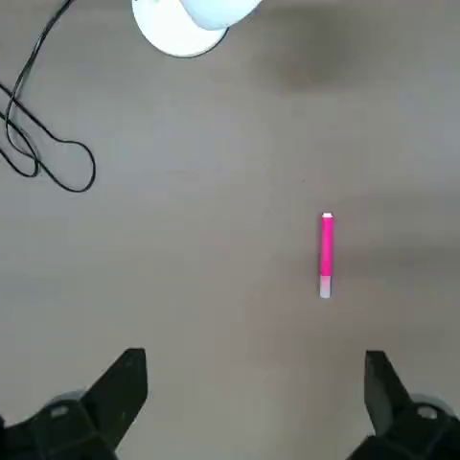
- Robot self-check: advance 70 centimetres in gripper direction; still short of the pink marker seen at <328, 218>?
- nope
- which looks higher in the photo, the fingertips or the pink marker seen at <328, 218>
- the pink marker seen at <328, 218>
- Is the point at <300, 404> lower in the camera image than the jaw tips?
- yep
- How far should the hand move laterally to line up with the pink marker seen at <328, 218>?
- right 0.077 metres
